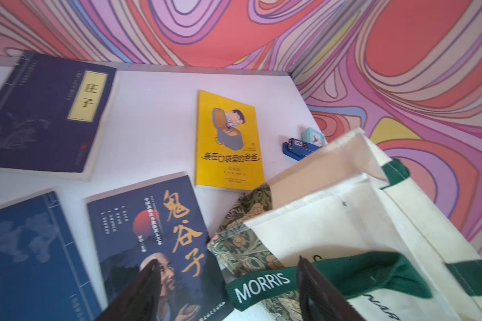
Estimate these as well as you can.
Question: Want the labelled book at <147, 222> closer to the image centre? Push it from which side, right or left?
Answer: left

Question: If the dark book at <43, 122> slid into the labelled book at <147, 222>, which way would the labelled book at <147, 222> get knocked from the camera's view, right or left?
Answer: right

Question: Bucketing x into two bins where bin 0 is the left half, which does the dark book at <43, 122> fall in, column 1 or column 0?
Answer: column 0

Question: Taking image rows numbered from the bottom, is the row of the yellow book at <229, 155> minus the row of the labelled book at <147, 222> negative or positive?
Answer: positive

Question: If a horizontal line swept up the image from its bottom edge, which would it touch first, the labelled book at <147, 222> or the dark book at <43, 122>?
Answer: the labelled book

